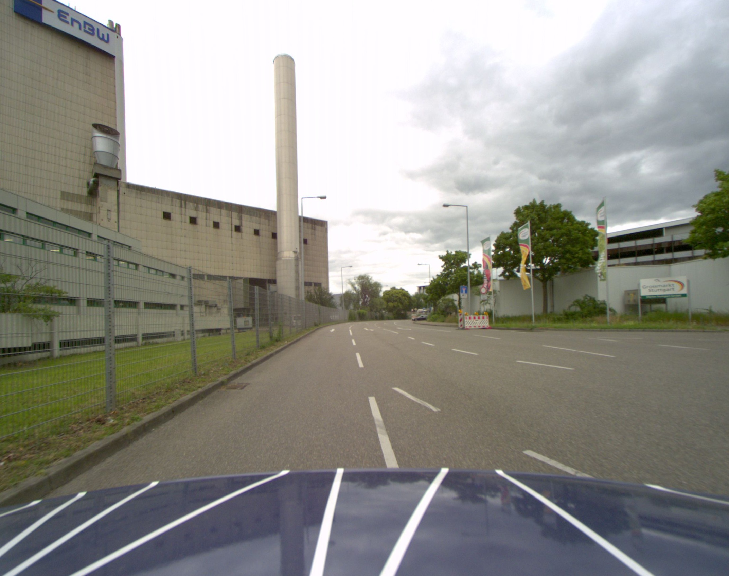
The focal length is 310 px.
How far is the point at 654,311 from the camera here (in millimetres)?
24978

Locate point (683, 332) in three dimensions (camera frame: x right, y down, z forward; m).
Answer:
(15.72, 2.32, 16.60)

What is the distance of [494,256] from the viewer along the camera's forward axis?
32918 millimetres

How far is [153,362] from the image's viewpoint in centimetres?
958

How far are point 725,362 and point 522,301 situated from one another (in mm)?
24875

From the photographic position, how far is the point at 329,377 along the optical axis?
7.85 m

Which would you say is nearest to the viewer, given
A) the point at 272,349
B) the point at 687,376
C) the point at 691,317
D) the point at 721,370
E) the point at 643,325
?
the point at 687,376

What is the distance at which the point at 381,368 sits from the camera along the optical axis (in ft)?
28.9

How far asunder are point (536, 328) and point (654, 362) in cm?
1342

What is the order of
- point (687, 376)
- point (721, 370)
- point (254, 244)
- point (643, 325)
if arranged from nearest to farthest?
point (687, 376) < point (721, 370) < point (643, 325) < point (254, 244)

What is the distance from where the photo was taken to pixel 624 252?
77.8 m

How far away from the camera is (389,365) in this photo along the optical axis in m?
9.14

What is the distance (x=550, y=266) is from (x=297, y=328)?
21.4 meters

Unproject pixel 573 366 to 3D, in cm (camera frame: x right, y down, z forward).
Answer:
(541, 207, 841)

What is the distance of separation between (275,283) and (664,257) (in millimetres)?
82368

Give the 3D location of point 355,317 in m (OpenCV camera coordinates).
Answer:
(-2.51, 6.97, 70.72)

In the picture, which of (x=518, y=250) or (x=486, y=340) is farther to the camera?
(x=518, y=250)

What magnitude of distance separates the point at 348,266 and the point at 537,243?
4235 centimetres

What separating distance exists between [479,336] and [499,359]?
324 inches

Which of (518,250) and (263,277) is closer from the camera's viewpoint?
(518,250)

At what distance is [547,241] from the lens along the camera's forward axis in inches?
1078

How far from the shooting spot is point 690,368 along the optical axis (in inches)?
307

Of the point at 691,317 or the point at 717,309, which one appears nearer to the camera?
the point at 691,317
